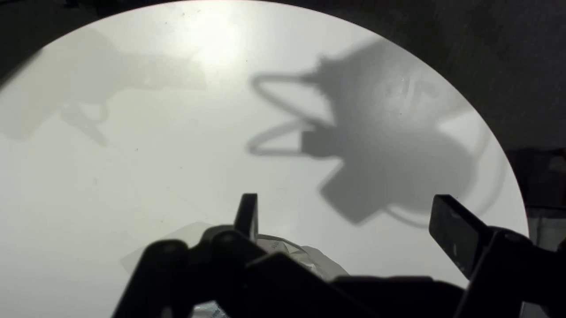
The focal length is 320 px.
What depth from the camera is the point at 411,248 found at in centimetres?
53.0

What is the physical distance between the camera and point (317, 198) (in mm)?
497

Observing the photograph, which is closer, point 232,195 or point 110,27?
point 110,27

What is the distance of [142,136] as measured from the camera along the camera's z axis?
0.459m

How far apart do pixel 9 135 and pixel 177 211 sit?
25.0 cm

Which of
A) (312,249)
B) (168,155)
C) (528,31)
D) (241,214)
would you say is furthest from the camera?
(528,31)

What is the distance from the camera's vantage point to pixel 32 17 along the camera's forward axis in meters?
0.436

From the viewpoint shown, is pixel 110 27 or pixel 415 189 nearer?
pixel 110 27

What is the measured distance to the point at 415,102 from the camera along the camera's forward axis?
1.489ft

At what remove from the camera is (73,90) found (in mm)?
436

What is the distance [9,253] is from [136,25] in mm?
413

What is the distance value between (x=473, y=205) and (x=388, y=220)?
13.4cm

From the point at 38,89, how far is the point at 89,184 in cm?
14.3

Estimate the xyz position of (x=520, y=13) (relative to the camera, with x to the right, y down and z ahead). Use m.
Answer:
(0.816, -0.513, 1.124)

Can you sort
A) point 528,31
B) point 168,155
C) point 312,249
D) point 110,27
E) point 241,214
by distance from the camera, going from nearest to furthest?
point 241,214, point 110,27, point 168,155, point 312,249, point 528,31

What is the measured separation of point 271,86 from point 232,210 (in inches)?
7.75

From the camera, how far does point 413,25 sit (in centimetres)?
112.8

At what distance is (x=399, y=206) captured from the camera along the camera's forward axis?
50.5 cm

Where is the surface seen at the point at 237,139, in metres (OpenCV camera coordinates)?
(-0.068, -0.031, 0.464)

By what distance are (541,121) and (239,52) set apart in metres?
1.332

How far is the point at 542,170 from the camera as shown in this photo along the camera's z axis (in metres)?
1.318

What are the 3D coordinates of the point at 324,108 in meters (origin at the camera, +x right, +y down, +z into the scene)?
(0.056, -0.074, 0.454)
